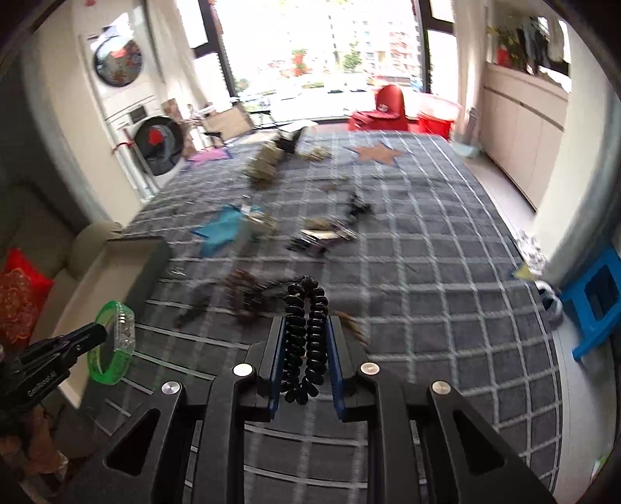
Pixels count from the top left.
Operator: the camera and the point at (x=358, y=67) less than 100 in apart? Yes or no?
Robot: yes
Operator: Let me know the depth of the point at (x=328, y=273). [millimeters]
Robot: ~270 mm
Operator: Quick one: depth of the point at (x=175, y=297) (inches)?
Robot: ~11.2 in
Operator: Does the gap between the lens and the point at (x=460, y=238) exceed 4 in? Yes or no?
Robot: yes
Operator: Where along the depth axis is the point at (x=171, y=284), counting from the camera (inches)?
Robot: ~11.9 in
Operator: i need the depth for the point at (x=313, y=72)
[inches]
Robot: ~61.9 in
